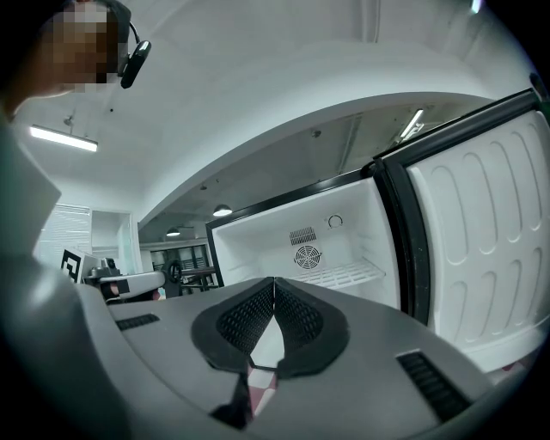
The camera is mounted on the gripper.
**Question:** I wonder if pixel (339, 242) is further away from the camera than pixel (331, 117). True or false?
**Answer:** false

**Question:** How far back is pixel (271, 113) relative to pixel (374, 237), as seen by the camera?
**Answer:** About 88.6 cm further away.

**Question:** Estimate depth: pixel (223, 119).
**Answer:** 134.9 cm.

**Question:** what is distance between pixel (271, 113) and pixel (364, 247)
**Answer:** 142.7 cm

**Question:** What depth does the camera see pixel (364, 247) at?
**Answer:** Roughly 31.3 cm.

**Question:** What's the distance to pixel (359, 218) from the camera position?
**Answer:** Estimated at 30.3 cm.

